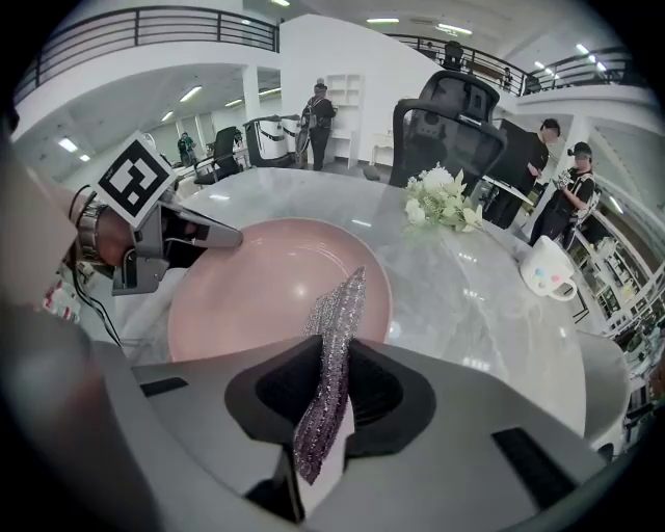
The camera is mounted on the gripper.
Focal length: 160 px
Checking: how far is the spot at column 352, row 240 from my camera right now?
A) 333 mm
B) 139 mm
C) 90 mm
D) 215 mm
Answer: D
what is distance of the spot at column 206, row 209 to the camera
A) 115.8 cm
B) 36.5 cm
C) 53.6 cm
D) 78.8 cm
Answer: B
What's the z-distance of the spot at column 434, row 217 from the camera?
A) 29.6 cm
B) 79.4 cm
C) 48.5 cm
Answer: A
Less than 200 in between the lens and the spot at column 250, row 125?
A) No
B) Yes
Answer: B
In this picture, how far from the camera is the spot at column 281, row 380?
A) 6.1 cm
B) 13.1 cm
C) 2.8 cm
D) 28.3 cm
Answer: A
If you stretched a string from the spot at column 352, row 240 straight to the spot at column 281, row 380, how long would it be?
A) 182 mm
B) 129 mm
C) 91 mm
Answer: A
